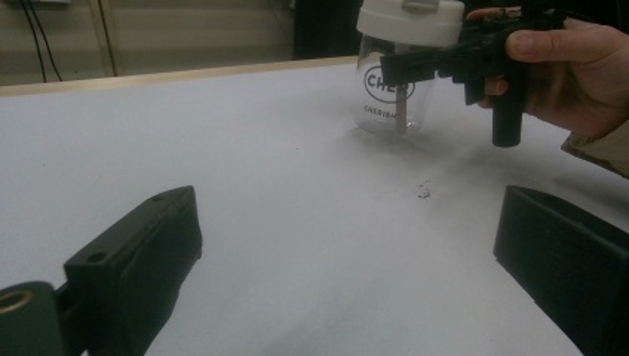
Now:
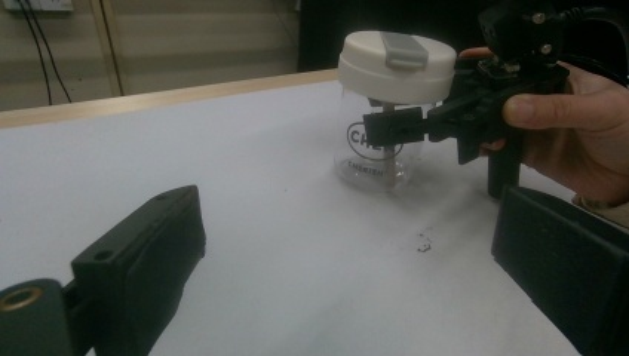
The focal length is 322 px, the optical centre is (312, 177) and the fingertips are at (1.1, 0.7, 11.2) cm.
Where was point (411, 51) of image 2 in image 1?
out of view
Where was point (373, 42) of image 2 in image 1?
out of view
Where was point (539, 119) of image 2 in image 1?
[537, 50]
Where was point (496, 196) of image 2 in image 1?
[499, 145]
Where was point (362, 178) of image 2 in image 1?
[377, 122]
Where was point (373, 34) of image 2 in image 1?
out of view
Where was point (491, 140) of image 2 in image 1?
[495, 75]
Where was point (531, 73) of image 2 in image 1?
[532, 16]
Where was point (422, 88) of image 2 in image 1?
[433, 30]
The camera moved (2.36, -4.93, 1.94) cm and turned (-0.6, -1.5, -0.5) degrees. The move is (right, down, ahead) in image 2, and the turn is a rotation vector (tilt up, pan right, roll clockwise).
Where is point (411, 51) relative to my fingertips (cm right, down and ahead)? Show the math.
Same point in image 1: out of view, so can't triangulate
Depth ≈ 19.6 cm
Right of the camera = (x - centre x) * depth / focal length = (411 - 312) * 19.6 / 322 = 6.0 cm
Down from the camera = (y - centre y) * depth / focal length = (51 - 177) * 19.6 / 322 = -7.7 cm
From the fingertips = (right, down, depth) - fingertips = (6.0, -7.7, 19.6) - (1.1, 0.7, 11.2) = (4.9, -8.4, 8.4) cm
Between the fingers? no
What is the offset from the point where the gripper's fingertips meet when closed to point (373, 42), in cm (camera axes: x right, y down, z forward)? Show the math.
Same point in image 1: out of view, so can't triangulate
Depth ≈ 21.7 cm
Right of the camera = (x - centre x) * depth / focal length = (373 - 312) * 21.7 / 322 = 4.1 cm
Down from the camera = (y - centre y) * depth / focal length = (42 - 177) * 21.7 / 322 = -9.1 cm
From the fingertips = (right, down, depth) - fingertips = (4.1, -9.1, 21.7) - (1.1, 0.7, 11.2) = (3.0, -9.8, 10.5) cm
Between the fingers? no
